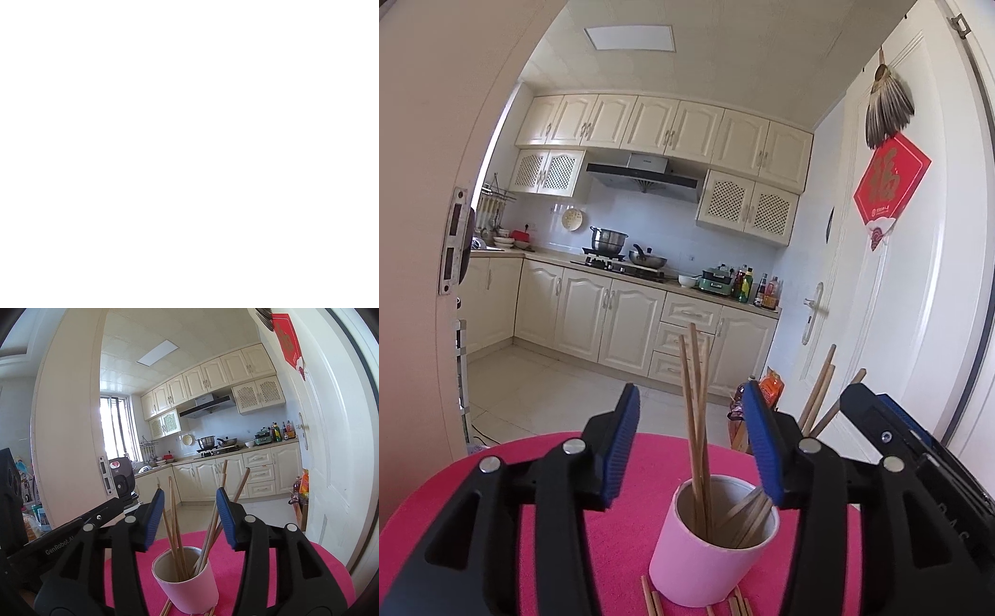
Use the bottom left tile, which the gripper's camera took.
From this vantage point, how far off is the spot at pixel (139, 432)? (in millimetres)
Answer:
2794 millimetres
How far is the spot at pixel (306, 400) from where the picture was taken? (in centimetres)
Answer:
54.3 centimetres
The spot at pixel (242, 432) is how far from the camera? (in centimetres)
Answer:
234.5 centimetres
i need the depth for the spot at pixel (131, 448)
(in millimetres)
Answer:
2728 millimetres
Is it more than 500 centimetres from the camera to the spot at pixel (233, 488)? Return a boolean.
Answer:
false
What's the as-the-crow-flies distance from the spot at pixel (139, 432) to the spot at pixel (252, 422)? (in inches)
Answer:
84.0 inches
